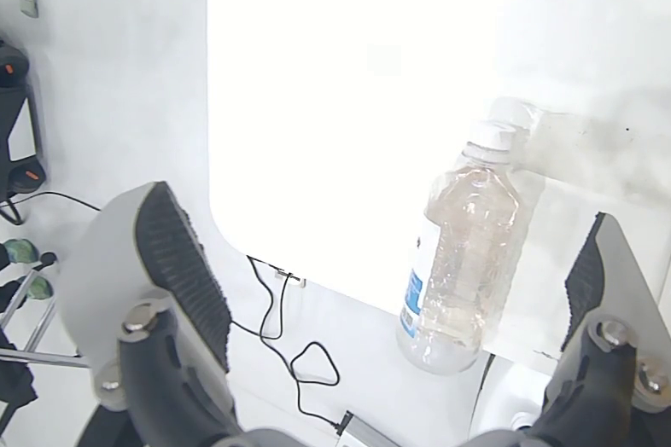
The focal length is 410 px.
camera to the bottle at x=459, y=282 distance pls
28.1 cm.
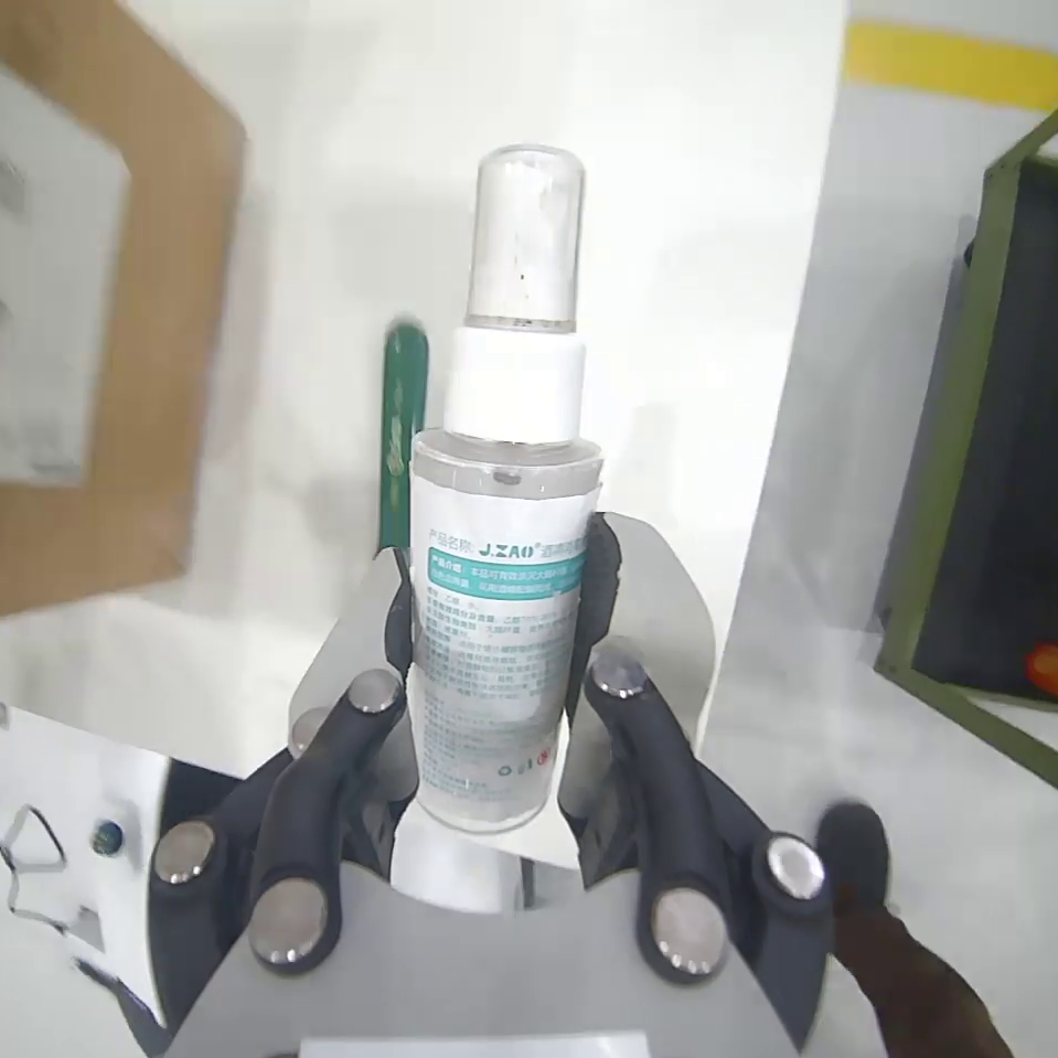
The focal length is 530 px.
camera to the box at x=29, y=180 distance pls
15.6 cm.
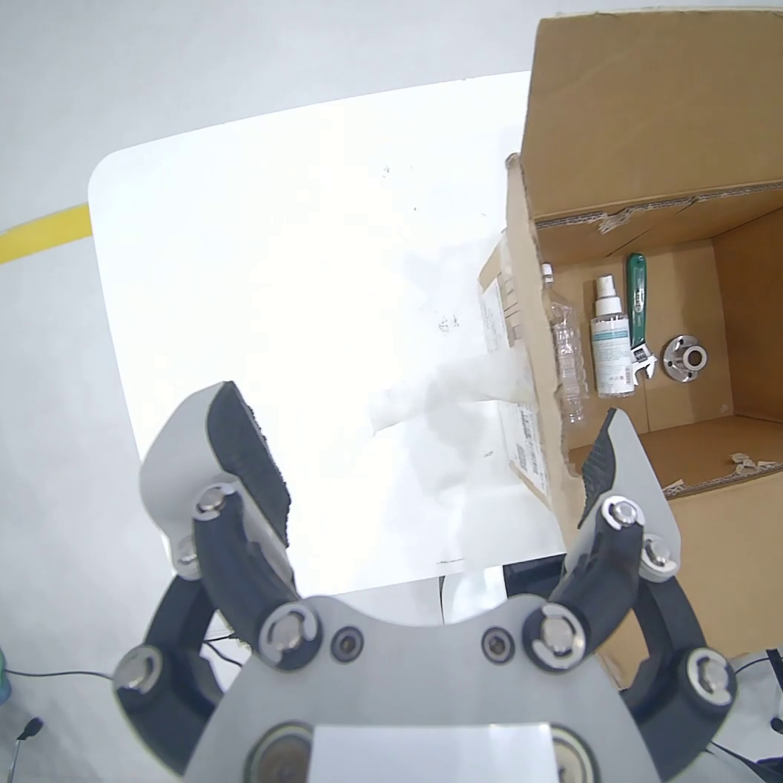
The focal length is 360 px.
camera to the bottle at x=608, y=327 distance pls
37.2 cm.
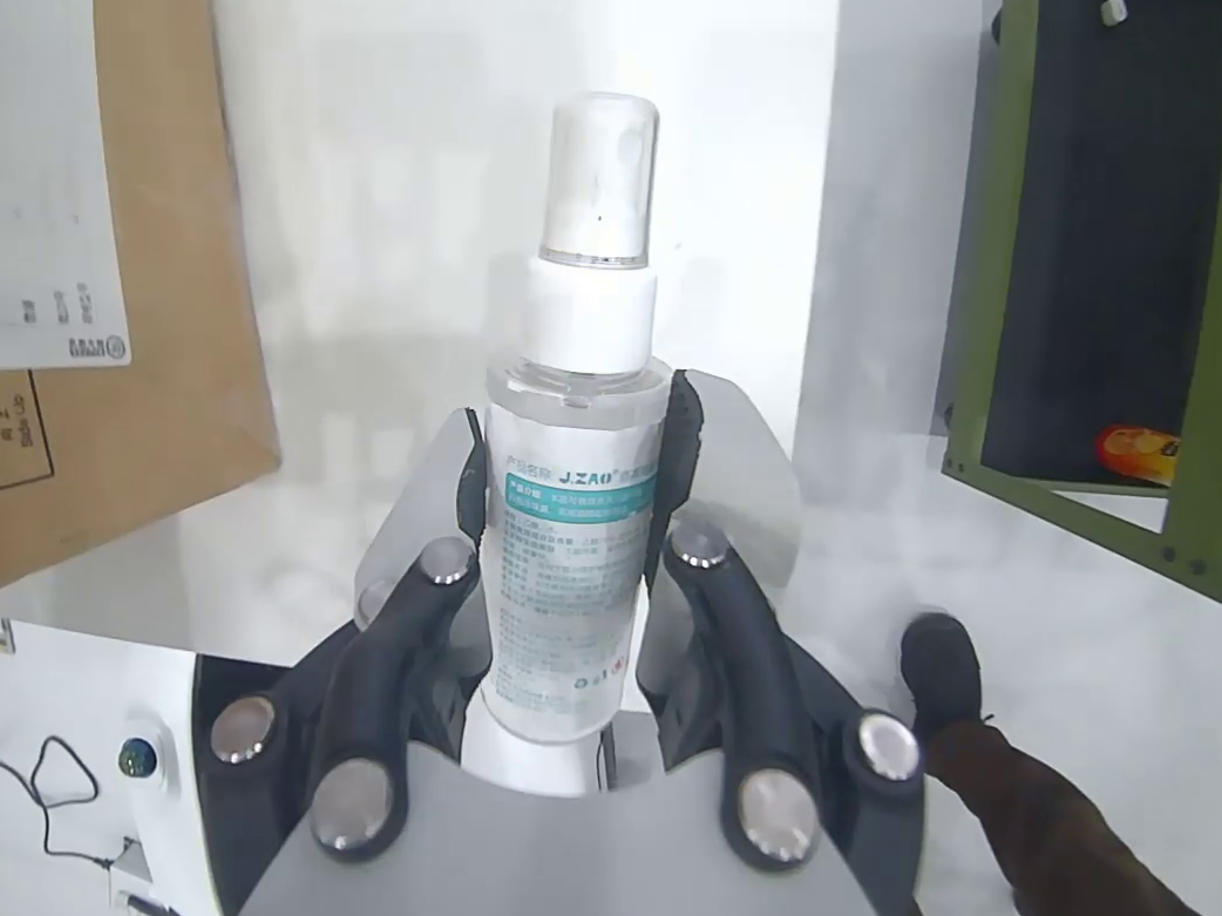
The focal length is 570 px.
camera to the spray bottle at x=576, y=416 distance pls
10.0 cm.
